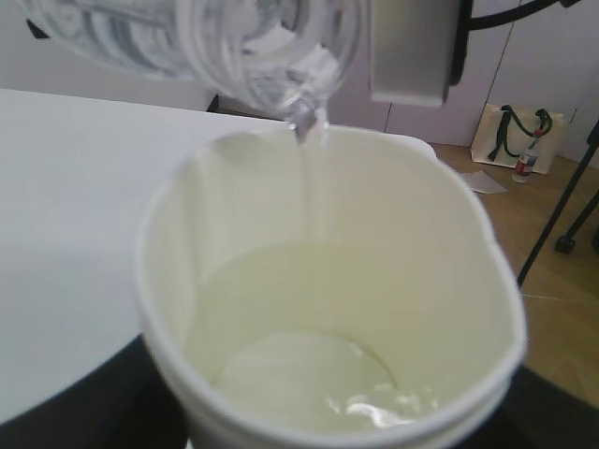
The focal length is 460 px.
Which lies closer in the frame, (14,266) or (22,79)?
(14,266)

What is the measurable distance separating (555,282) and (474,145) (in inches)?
35.71

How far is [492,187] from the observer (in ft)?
6.41

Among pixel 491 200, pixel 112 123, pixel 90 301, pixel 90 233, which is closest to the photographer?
pixel 90 301

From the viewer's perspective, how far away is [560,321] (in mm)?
1293

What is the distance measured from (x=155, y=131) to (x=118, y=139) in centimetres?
3.7

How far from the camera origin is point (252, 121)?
497 millimetres

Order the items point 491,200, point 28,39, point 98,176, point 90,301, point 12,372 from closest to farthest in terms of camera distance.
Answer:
point 12,372 → point 90,301 → point 98,176 → point 28,39 → point 491,200

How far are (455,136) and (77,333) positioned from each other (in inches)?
85.49

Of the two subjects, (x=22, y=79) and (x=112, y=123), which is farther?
(x=22, y=79)

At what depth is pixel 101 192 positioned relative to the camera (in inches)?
14.12

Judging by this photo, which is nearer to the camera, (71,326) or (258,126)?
(71,326)

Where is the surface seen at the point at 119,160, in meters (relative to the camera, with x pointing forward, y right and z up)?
(0.401, -0.156, 0.042)

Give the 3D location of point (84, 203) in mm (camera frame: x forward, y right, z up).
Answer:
(345, -160, 4)

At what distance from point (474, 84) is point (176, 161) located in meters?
1.93

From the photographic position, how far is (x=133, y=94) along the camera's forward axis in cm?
115.4

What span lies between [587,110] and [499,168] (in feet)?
1.58

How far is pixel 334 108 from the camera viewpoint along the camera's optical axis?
2.11 metres

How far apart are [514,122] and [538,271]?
2.856 ft

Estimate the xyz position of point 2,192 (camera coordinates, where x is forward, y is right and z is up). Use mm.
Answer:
(346, -221, 13)

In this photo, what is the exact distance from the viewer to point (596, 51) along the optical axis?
6.424 ft

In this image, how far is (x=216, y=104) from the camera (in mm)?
2092

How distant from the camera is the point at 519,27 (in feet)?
6.26
